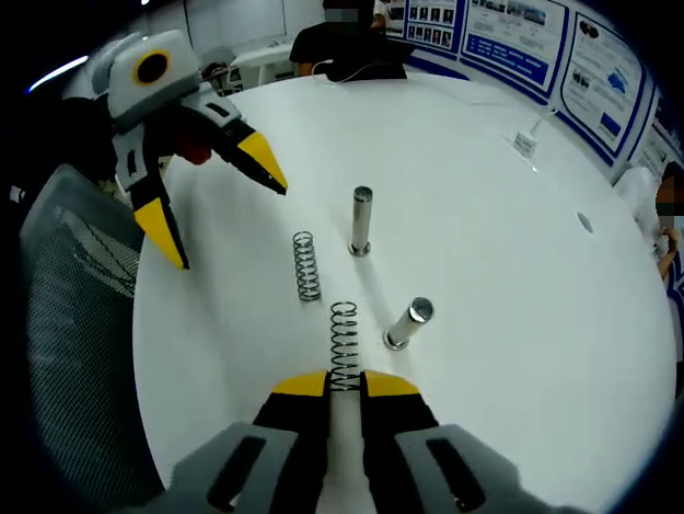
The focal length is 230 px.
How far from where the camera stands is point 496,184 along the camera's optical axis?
231mm

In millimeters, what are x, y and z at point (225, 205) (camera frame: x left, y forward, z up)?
(119, 213, 53)

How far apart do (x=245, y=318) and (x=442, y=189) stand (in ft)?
0.721

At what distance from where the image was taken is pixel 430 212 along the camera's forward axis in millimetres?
201

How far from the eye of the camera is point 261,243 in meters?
0.185

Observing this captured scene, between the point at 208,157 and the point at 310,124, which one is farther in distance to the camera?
the point at 310,124

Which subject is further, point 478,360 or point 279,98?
point 279,98

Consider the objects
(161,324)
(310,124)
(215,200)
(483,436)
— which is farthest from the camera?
(310,124)

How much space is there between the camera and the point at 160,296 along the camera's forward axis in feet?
0.521

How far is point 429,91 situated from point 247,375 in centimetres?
63.8

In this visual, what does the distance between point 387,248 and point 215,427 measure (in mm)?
187

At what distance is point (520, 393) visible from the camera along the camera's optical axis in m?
0.110

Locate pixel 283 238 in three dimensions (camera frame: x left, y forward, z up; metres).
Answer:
(0.048, 0.187, 0.016)

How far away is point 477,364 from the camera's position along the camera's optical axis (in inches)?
5.02

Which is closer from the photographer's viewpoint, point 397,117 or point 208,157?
point 208,157

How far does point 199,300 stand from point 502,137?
0.516 metres

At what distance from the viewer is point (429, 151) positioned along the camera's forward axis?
261mm

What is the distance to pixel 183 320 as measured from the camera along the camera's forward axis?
14.8cm

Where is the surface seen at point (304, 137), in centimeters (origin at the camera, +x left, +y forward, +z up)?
(5.1, 28.1, 16.1)

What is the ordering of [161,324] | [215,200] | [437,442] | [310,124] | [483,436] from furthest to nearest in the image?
[310,124] > [215,200] > [161,324] > [483,436] > [437,442]

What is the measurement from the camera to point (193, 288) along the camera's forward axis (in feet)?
0.534

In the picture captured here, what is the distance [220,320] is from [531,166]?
18.49 inches

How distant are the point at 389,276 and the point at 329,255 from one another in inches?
1.86
